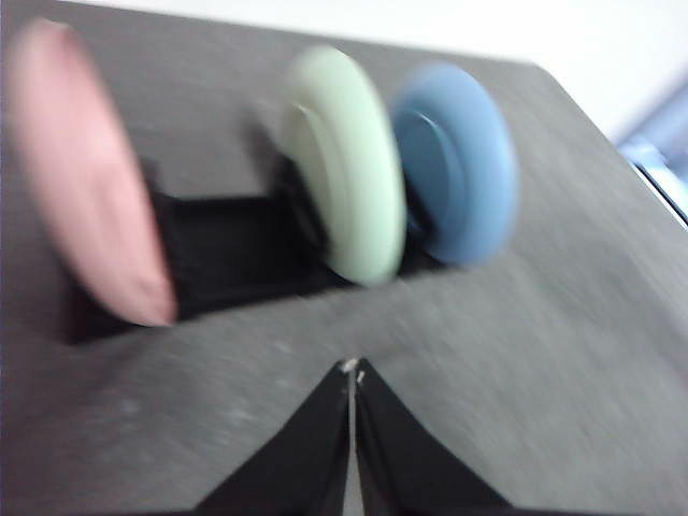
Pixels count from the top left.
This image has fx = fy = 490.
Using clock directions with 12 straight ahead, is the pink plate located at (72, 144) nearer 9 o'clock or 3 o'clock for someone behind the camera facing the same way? 9 o'clock.
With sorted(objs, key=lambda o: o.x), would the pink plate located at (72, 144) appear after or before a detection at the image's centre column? Before.
